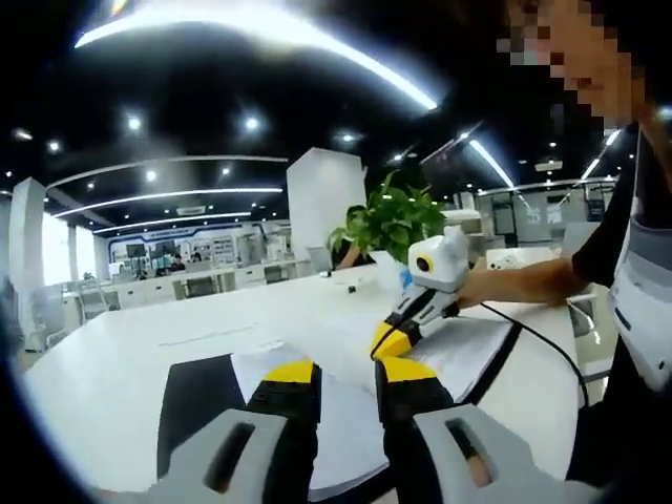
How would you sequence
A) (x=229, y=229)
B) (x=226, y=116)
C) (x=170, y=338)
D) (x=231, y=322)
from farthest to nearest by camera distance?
(x=229, y=229), (x=226, y=116), (x=231, y=322), (x=170, y=338)

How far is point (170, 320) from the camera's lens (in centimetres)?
50.2

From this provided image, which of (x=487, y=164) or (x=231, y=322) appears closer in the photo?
(x=231, y=322)

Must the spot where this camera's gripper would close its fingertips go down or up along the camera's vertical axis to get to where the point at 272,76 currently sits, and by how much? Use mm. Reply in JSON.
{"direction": "up", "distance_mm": 2189}

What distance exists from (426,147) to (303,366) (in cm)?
472.6

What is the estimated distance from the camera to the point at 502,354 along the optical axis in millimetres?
220

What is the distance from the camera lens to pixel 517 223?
4.483m

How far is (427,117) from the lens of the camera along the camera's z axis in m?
2.983

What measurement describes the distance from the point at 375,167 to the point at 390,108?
1.640 m

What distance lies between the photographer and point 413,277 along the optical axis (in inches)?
12.58

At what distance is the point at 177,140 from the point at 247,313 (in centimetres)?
357.7

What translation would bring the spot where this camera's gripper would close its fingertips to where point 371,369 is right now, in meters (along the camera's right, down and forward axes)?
(0.035, 0.094, 0.135)

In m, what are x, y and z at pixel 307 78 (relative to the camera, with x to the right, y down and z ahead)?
(-0.470, -2.161, 2.042)

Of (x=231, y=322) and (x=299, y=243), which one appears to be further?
(x=299, y=243)

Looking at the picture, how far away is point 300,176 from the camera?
3.711 metres

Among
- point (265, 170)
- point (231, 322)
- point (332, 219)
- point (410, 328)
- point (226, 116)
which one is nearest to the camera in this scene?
point (410, 328)

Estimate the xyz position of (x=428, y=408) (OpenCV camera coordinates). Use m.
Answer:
(0.030, 0.055, 0.062)

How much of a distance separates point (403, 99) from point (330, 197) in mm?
1961

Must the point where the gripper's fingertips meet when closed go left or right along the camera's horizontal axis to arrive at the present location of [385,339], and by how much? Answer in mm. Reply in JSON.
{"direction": "right", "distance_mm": 52}

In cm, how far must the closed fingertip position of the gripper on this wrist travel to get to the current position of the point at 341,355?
20.6

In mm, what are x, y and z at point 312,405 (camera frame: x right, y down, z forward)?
(-12, 55, 68)

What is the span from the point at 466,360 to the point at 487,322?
0.129 meters

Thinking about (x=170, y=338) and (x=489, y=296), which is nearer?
(x=489, y=296)

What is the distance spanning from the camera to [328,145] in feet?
12.065

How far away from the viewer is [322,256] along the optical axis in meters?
2.713

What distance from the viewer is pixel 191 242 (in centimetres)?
468.2

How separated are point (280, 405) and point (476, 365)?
0.240m
